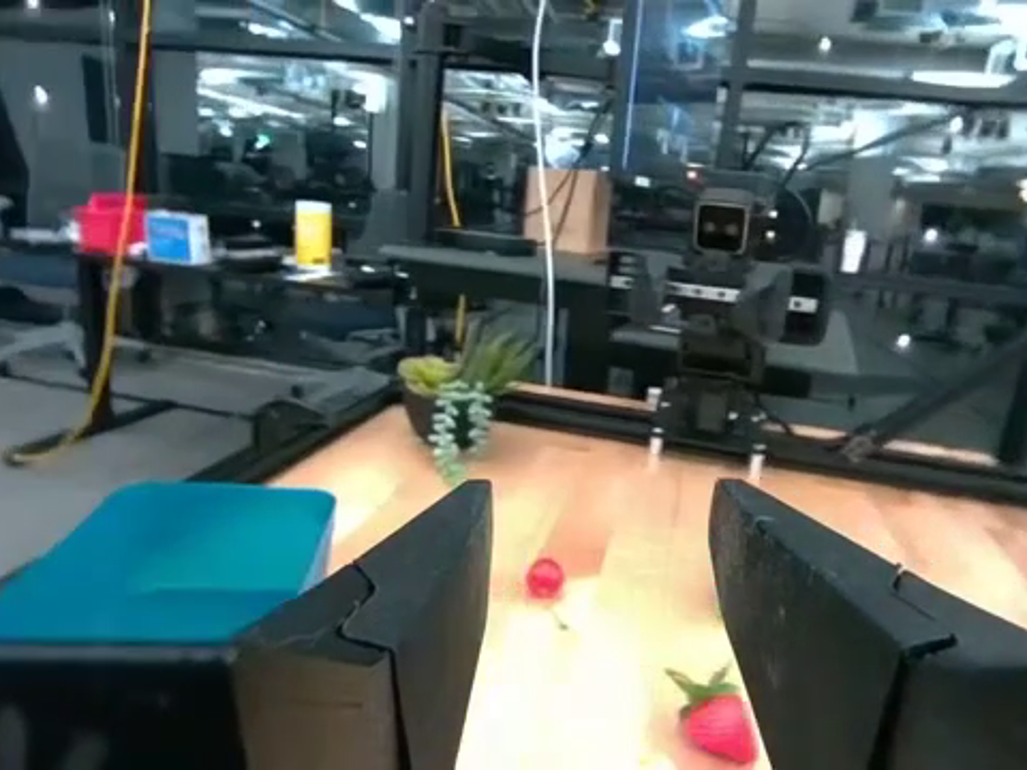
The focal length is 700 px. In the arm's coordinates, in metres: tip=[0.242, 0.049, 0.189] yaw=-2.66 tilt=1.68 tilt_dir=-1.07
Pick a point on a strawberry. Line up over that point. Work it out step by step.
Strawberry: at (715, 717)
Where the gripper would land: below the picture
Error right in the picture: about 0.088 m
Error up in the picture: about 0.184 m
Picture right, in the arm's axes = (cos(yaw), sin(yaw)) = (cos(-2.66), sin(-2.66)) = (-0.886, -0.463)
Picture up, in the arm's axes = (-sin(yaw), cos(yaw)) = (0.463, -0.886)
Move = error right * picture right + error up * picture up = 0.088 * (-0.886, -0.463) + 0.184 * (0.463, -0.886) = (0.007, -0.204) m
New position = tip + move = (0.242, 0.049) + (0.007, -0.204) = (0.249, -0.155) m
Distance to move = sqrt(0.007^2 + (-0.204)^2) = 0.204 m
Lined up before moving (within 0.02 m)? 0.204 >= 0.02, so no
